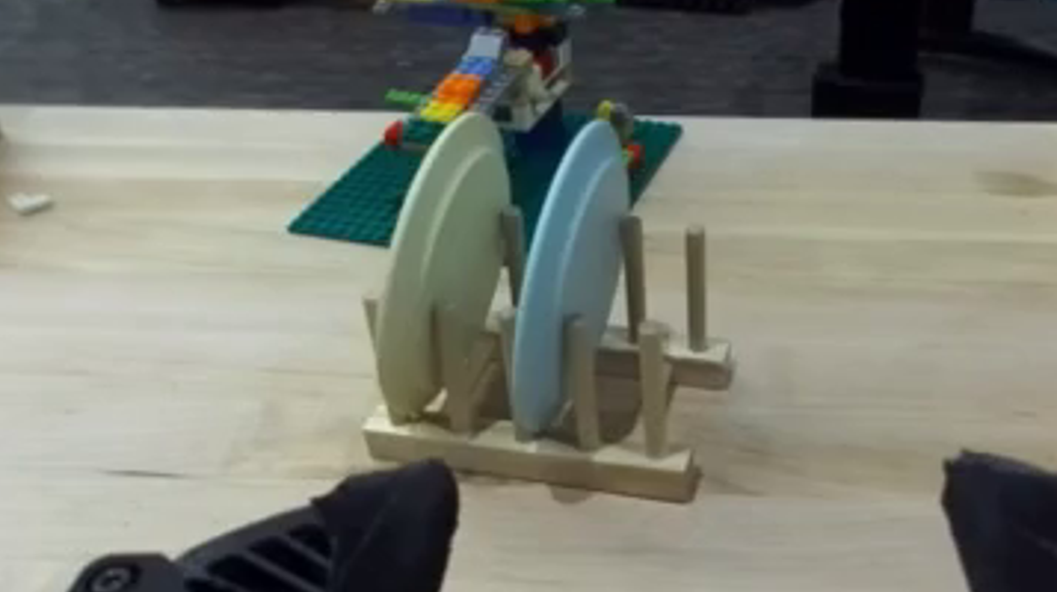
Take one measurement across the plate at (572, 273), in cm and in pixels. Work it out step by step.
True size: about 10.9 cm
Edge pixels: (528, 432), (611, 129)
Size in pixels = sqrt((611 - 528)^2 + (432 - 129)^2) = 314 px
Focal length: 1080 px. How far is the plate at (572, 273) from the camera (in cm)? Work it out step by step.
Depth = focal length * true size / size in pixels = 1080 * 10.9 / 314 = 37.5 cm
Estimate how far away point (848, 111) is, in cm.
148.6
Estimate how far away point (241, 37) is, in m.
3.031
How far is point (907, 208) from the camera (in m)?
0.558
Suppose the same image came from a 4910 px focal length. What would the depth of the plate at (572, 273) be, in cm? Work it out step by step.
Depth = focal length * true size / size in pixels = 4910 * 10.9 / 314 = 170.4 cm
